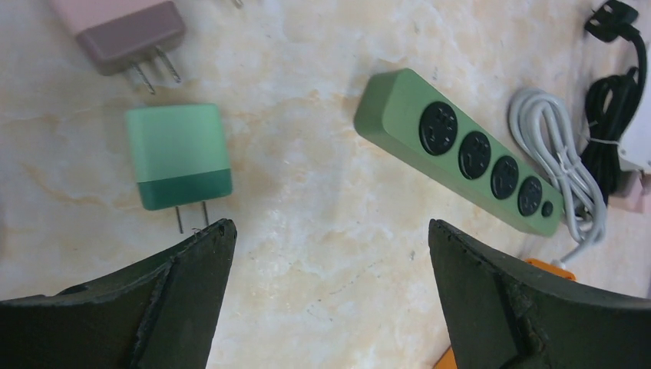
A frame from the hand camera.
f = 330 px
Q1. Find the distance between point <564, 230> and the camera. (Unit: m)
A1. Close to 0.397 m.

Q2. which is nearer, point <570, 95> or point <170, 28>
A2. Point <170, 28> sits closer.

Q3. How far is point <71, 102> from me, looking through this camera? (Unit: m)
A3. I'd say 0.147 m.

Q4. Need depth of point <373, 56> from the camera. (Unit: m)
A4. Somewhere near 0.227 m.

Q5. How do point <634, 185> and point <603, 176> compare, which is closer to the camera?
A5. Point <603, 176> sits closer.

Q6. Distance of point <564, 230> relative to point <373, 56>? (Unit: m)
A6. Close to 0.337 m.

